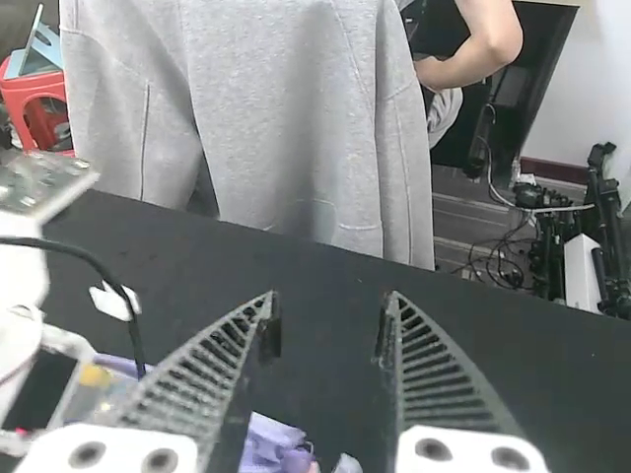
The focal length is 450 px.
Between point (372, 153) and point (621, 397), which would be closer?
point (621, 397)

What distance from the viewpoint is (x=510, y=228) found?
111.2cm

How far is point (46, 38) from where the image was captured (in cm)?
158.0

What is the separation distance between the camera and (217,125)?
0.660 m

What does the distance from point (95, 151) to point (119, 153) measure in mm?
36

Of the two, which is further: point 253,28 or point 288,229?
point 288,229

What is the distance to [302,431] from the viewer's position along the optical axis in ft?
1.282

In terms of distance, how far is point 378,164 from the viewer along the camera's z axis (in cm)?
65.1

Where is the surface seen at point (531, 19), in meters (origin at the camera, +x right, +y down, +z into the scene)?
(0.604, -0.580, 1.220)

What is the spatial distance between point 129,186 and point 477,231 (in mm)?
811

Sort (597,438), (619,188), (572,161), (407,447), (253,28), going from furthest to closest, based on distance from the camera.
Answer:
1. (572,161)
2. (619,188)
3. (253,28)
4. (597,438)
5. (407,447)

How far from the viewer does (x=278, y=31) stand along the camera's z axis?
560 mm

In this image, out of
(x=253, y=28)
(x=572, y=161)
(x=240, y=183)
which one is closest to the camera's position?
(x=253, y=28)

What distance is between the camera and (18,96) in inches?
54.41

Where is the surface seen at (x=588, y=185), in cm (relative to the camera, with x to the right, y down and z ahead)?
(83.5, -14.0, 134.7)

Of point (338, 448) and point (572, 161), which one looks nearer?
point (338, 448)

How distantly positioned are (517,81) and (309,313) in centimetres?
118.2

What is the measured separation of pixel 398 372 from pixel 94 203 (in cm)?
60.8

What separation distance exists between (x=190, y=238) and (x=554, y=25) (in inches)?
46.68

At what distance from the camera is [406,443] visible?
0.250ft

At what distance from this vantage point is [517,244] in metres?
1.073

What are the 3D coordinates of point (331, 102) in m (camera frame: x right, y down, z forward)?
(0.030, -0.176, 0.608)

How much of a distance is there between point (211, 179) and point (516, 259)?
2.379 feet
